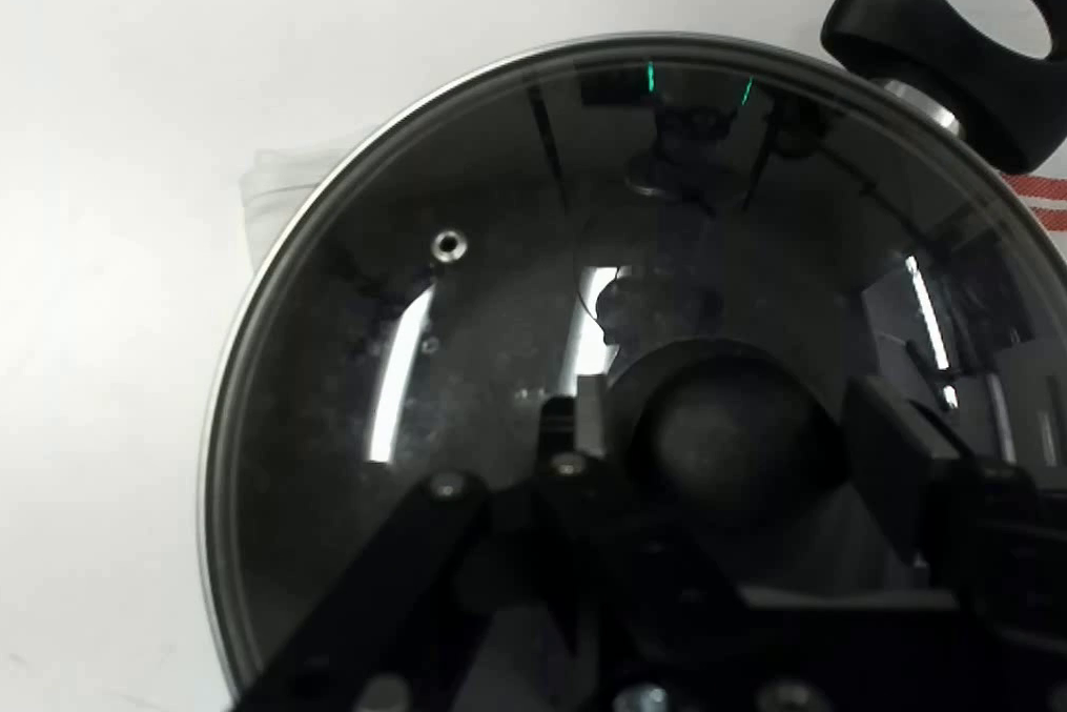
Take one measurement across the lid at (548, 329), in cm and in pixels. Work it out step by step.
Physical size: about 23.9 cm
Opposite edges: (215, 408), (1031, 217)
Apparent size = sqrt((1031 - 215)^2 + (408 - 217)^2) = 838 px
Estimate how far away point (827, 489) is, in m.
0.169
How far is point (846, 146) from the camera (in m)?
0.249
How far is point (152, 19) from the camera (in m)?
0.333
